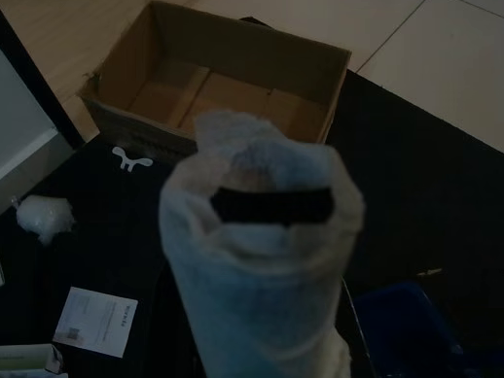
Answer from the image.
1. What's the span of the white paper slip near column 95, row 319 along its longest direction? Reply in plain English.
I'd say 12.3 cm.
